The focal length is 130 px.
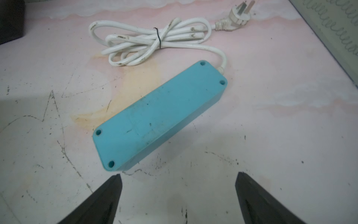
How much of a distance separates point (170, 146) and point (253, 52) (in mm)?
195

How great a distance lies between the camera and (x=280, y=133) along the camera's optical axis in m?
0.15

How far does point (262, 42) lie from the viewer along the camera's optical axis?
0.22 meters

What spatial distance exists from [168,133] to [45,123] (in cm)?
18.2

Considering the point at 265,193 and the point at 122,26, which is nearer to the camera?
the point at 265,193

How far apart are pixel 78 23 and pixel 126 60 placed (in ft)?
0.61

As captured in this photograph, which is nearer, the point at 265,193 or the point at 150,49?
the point at 265,193

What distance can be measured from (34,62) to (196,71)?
297mm

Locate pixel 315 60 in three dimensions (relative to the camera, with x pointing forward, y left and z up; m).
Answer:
(0.194, -0.215, 0.071)

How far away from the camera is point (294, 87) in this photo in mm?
178

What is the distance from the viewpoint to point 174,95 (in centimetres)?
14.7

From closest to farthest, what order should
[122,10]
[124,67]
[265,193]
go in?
[265,193] → [124,67] → [122,10]

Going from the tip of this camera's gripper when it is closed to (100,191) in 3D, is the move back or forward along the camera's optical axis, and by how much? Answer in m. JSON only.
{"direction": "back", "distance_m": 0.020}

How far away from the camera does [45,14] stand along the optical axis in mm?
291

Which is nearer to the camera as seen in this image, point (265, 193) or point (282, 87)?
point (265, 193)

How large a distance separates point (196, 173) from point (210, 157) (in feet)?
0.08

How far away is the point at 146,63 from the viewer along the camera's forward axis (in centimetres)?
21.2

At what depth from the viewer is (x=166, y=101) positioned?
0.474 feet

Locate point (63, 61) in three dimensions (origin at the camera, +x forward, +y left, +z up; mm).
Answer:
(226, 207, 81)

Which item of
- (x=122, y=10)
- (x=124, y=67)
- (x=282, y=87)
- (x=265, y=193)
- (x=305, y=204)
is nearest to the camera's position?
(x=265, y=193)

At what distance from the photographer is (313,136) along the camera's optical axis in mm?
149

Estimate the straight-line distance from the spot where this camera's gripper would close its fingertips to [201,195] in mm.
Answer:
57

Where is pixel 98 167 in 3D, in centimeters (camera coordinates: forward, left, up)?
(14.9, 9.4, -6.4)

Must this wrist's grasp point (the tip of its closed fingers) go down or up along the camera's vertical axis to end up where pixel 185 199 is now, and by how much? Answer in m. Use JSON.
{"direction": "down", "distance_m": 0.038}

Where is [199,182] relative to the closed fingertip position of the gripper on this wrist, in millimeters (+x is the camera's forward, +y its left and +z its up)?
(43, -24, -24)

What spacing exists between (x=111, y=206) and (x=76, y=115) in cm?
14.9

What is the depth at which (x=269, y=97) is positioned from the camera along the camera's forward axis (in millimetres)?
174
